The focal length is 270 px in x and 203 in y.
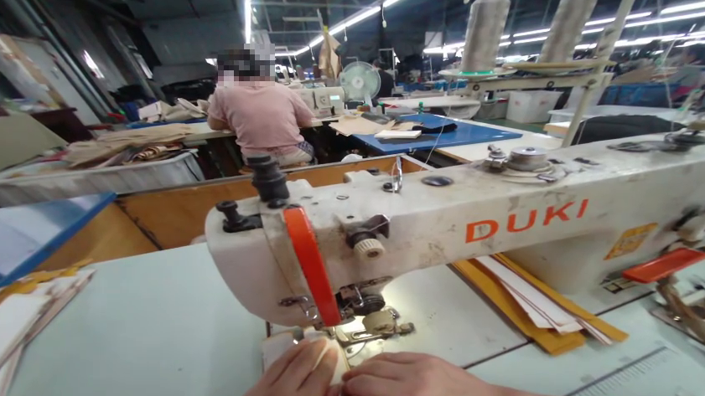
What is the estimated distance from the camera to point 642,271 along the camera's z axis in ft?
0.795

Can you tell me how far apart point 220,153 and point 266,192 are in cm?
220.7

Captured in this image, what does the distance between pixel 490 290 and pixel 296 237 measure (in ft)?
0.948

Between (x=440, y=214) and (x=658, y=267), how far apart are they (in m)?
0.299

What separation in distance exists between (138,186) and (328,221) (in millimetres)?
1387

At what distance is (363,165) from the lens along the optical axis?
3.481ft

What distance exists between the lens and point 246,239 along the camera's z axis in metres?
0.143

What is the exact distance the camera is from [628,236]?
0.756ft

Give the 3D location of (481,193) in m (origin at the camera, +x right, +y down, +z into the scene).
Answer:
(0.084, -0.004, 0.170)

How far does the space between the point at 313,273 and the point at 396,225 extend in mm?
64

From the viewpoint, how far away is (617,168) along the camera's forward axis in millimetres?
193

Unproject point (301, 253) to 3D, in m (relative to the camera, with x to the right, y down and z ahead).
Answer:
(-0.021, 0.030, 0.110)

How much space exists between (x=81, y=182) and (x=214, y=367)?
54.05 inches

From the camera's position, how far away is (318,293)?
121 mm

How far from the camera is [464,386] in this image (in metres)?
0.162

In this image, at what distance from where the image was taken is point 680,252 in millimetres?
261

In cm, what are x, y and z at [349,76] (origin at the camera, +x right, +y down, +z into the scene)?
(-0.4, -125.6, 235.2)

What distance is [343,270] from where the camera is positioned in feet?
0.527
